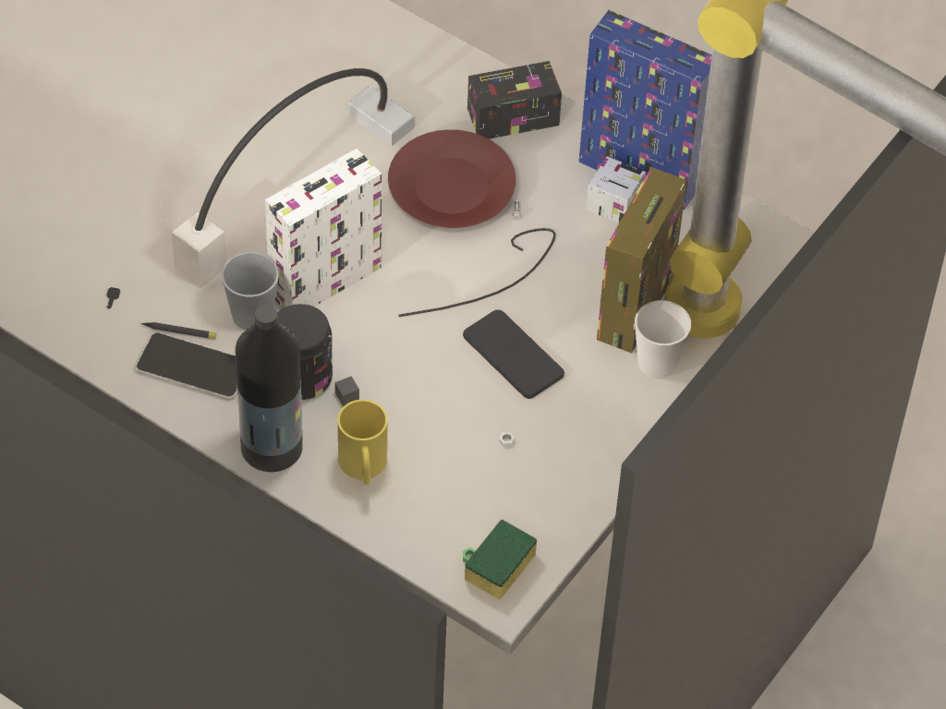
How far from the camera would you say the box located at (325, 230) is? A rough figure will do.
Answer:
14 feet
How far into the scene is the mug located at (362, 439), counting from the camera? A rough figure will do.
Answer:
14 feet
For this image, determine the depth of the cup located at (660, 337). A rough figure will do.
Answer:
14 feet
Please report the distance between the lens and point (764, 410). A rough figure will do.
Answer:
13 feet
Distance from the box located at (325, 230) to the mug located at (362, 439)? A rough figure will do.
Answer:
1 foot
